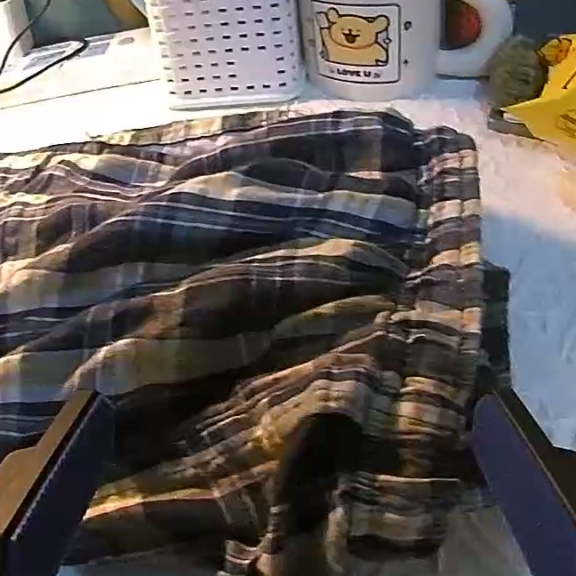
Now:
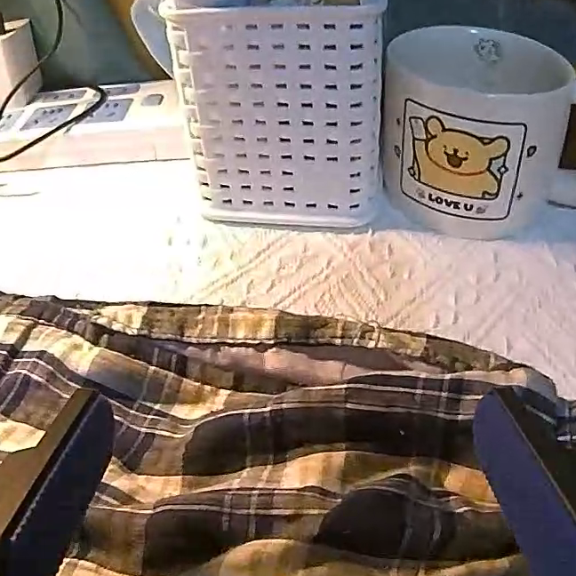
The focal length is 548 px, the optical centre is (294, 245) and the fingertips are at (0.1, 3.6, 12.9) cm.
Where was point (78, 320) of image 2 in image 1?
[85, 145]
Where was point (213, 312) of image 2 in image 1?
[180, 125]
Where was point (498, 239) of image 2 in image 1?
[395, 99]
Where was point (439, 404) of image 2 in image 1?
[327, 126]
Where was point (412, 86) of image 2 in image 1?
out of view
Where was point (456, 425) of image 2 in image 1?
[341, 140]
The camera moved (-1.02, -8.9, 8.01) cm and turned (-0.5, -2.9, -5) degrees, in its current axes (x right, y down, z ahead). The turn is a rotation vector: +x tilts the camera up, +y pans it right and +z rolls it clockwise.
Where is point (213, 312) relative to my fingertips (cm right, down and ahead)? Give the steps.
Same point in image 1: (180, 125)
Lens distortion: small
With the camera's turn undone = (180, 125) rotated by (0.5, 2.9, 5) degrees = (219, 113)
Shift in y = 113 - 312 = -199 px
Pixels from centre = 113 - 245 = -132 px
Depth = (focal length × move down - pixels from centre × move ahead) / shift = (548 × (-8.9) - (-132) × 8.01) / (-199) = (-4877.2 - (-1057.32)) / (-199) = -3819.88 / (-199) = 19.2 cm
Right of the camera = (x - centre x) × depth / focal length = (213 - 294) × 19.2 / 548 = -2.8 cm
Down from the camera = (y - centre y) × depth / focal length = (312 - 245) × 19.2 / 548 = 2.3 cm
From the fingertips = (right, down, depth) - fingertips = (-2.8, 2.3, 19.2) - (0.1, 3.6, 12.9) = (-2.9, -1.3, 6.3) cm
Between the fingers? no
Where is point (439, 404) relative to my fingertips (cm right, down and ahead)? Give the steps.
Same point in image 1: (327, 126)
Lens distortion: noticeable, but triangulation still works here
With the camera's turn undone = (327, 126) rotated by (0.5, 2.9, 5) degrees = (366, 125)
Shift in y = 125 - 404 = -279 px
Pixels from centre = 125 - 245 = -120 px
Depth = (focal length × move down - pixels from centre × move ahead) / shift = (548 × (-8.9) - (-120) × 8.01) / (-279) = (-4877.2 - (-961.2)) / (-279) = -3916 / (-279) = 14.0 cm
Right of the camera ≈ 4.0 cm
Down from the camera ≈ 4.3 cm
From the fingertips = (right, down, depth) - fingertips = (4.0, 4.3, 14.0) - (0.1, 3.6, 12.9) = (3.9, 0.7, 1.1) cm
Between the fingers? maybe
